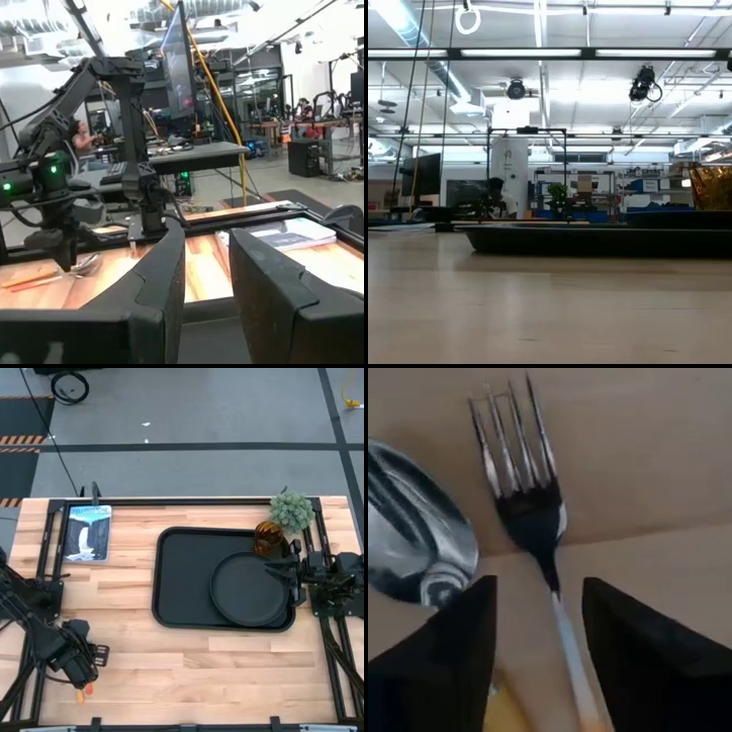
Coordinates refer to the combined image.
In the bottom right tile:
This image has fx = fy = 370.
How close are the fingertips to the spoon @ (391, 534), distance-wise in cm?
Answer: 5.0
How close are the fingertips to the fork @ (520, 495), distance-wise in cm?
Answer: 3.2
